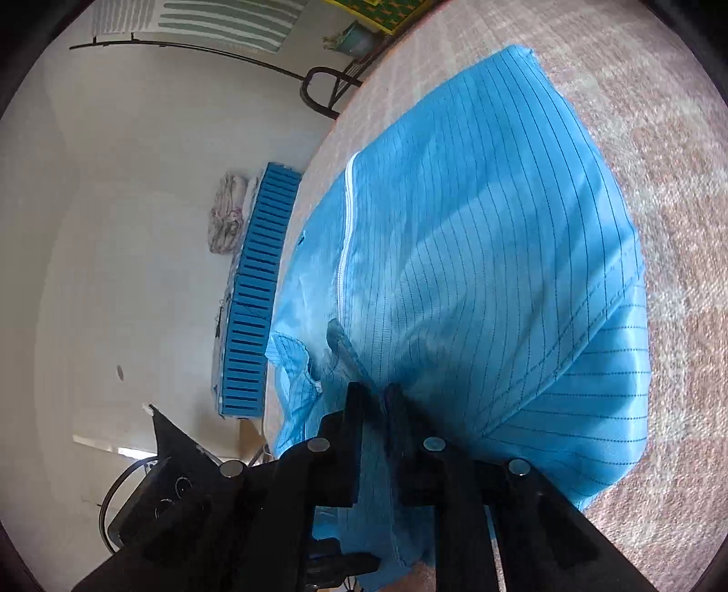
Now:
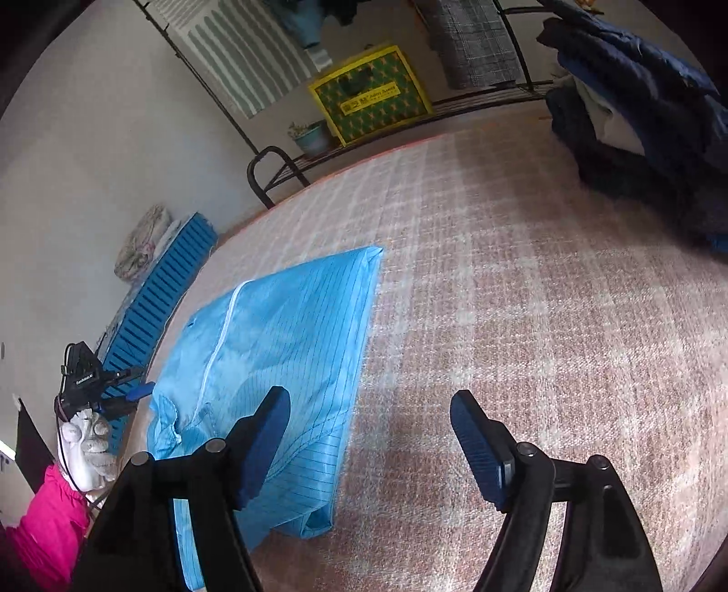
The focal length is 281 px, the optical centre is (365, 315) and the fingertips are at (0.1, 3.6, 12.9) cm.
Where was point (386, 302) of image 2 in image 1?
[576, 103]
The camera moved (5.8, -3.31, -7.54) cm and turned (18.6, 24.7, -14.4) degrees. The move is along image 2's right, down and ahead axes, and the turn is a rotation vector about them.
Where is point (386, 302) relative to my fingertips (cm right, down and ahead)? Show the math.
In image 1: (576, 103)
Lens distortion: too large to triangulate
Estimated depth ~ 21.0 cm
Right of the camera = (x - centre x) * depth / focal length = (386 - 365) * 21.0 / 281 = 1.6 cm
Down from the camera = (y - centre y) * depth / focal length = (302 - 315) * 21.0 / 281 = -1.0 cm
From the fingertips = (right, down, depth) - fingertips = (1.6, -1.0, 21.0) - (0.1, 3.6, 12.9) = (1.5, -4.6, 8.1) cm
Is that point where the fingertips would close? no
